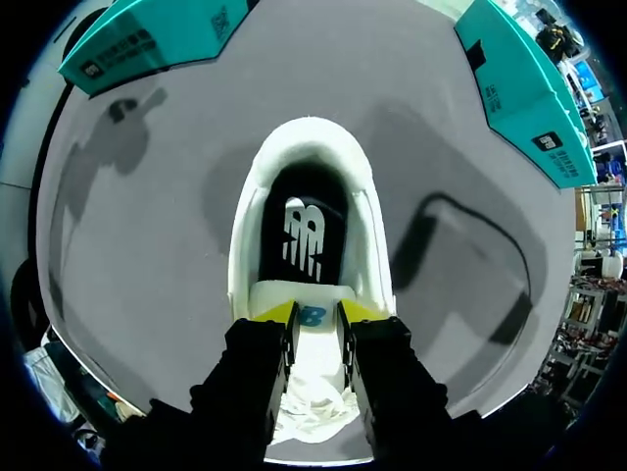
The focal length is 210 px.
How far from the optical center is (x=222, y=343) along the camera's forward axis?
0.179 meters

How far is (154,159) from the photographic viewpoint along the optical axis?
6.93 inches

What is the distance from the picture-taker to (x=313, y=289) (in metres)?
0.115

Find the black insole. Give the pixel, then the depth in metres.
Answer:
[305, 235], 0.146 metres

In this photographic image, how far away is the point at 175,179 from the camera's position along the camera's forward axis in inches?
7.03

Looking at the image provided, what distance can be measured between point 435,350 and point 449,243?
138 millimetres

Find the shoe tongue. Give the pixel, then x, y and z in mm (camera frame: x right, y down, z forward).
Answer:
[313, 318], at (-2, 54, 114)

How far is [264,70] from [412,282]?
0.290m

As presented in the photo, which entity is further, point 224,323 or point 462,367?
point 462,367

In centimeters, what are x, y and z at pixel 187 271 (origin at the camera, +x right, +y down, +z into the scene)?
(-13.3, 4.6, 17.8)

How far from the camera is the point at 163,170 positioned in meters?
0.177

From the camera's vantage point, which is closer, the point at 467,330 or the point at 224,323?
the point at 224,323

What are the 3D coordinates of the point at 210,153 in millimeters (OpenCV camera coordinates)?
(-110, -74, 182)

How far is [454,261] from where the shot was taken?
0.656 ft

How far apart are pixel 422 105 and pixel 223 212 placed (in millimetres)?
257

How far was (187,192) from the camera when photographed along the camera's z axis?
0.180m

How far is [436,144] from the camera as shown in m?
0.201

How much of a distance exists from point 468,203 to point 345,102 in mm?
186
